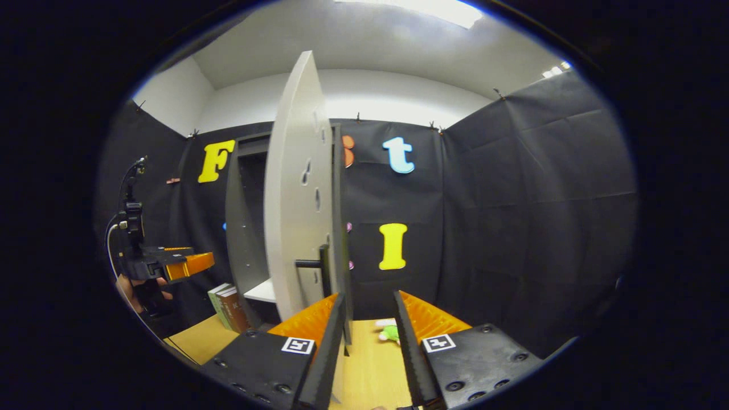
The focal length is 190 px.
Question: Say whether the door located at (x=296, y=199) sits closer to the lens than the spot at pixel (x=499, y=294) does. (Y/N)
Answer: Y

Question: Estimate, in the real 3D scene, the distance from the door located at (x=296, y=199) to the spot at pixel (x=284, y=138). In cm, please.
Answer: about 7 cm

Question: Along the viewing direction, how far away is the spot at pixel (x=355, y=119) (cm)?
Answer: about 104 cm

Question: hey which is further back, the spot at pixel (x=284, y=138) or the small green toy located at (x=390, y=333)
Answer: the small green toy located at (x=390, y=333)

